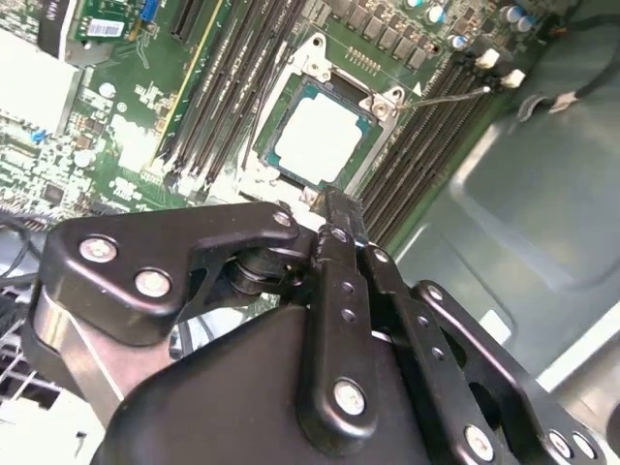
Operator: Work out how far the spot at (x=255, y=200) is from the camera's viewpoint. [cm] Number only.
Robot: 25.8
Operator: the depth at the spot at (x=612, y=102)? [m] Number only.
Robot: 0.173
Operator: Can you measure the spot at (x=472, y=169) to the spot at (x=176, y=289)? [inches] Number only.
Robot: 9.0
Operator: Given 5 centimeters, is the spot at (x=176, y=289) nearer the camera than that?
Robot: No
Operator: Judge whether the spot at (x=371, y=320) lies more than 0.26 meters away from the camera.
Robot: No
